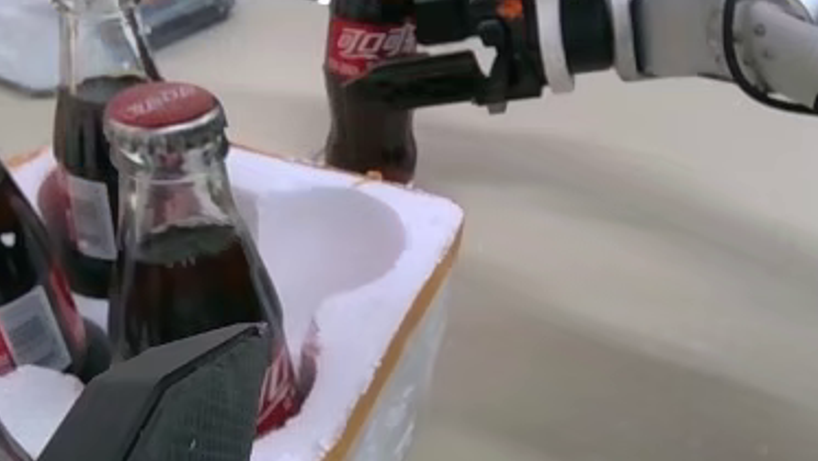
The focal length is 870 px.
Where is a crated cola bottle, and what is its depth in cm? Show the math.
Position in the image: (191, 275)
Edge pixels: (114, 281), (255, 245)
Apparent span = √((255 − 114)² + (281 − 245)²) = 146 px
Actual span ≈ 3.8 cm
Distance = focal length × actual span ÷ apparent span = 870 × 3.8 ÷ 146 = 22.6 cm
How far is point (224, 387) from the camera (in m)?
0.087
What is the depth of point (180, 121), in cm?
20.8
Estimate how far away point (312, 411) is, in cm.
24.8
